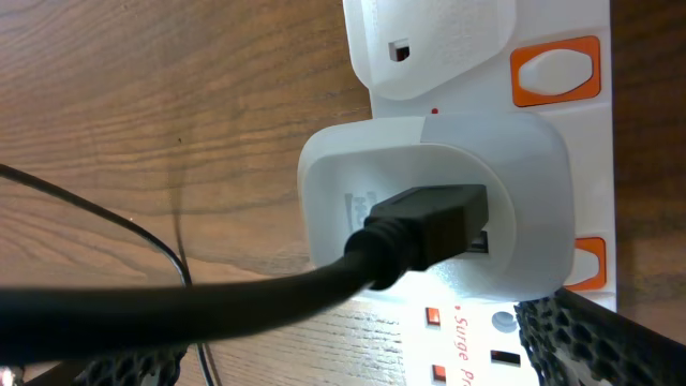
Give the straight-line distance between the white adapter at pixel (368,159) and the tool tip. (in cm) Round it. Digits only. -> 4
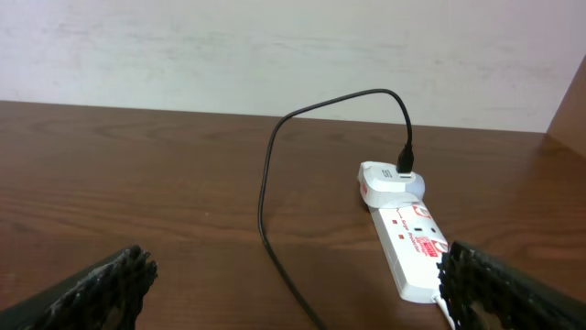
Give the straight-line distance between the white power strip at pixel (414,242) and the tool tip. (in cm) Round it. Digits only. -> 24
